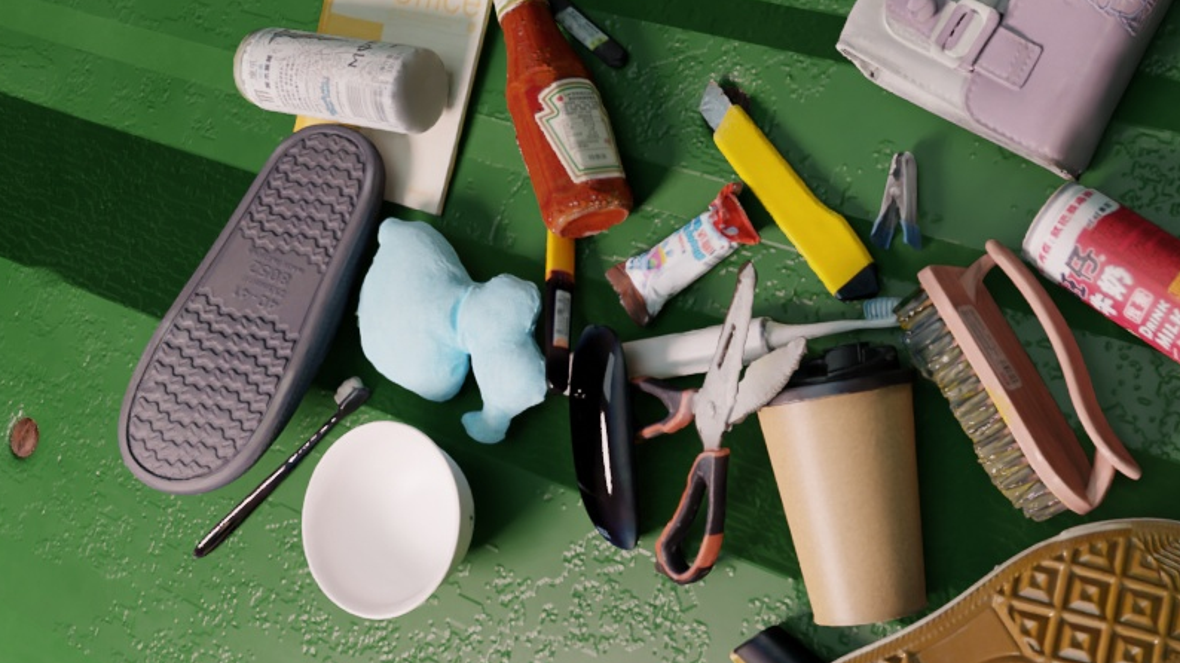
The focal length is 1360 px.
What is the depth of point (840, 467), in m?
0.684
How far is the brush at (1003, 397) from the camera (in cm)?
70.8
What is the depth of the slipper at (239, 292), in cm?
92.5
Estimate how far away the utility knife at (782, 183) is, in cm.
81.0
